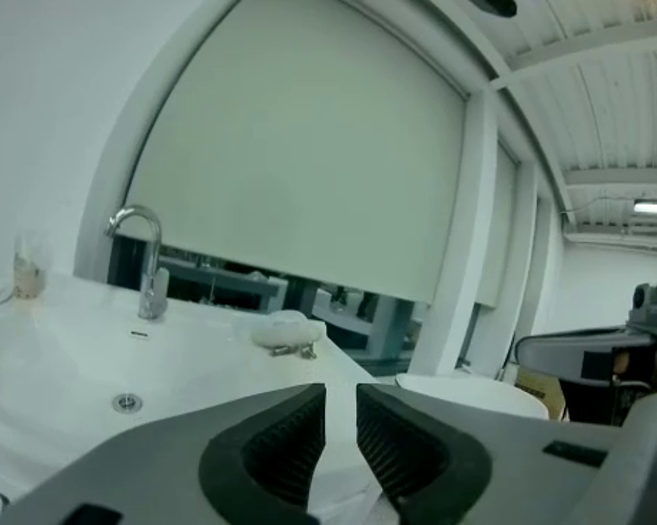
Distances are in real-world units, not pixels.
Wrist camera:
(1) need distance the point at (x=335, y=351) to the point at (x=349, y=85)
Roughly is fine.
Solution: My estimate is 1160mm.
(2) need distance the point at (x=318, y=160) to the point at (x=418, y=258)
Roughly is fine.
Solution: My estimate is 745mm.
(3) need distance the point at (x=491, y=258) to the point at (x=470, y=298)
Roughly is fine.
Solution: My estimate is 714mm.
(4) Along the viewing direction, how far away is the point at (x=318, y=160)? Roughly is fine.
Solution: Around 858mm.
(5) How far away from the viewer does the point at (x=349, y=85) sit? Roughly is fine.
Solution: 889mm or so.
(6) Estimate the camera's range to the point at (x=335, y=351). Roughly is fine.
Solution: 576mm from the camera.
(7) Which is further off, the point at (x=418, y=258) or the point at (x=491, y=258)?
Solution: The point at (x=491, y=258) is the farther one.
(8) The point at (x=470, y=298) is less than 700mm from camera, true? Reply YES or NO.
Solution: NO
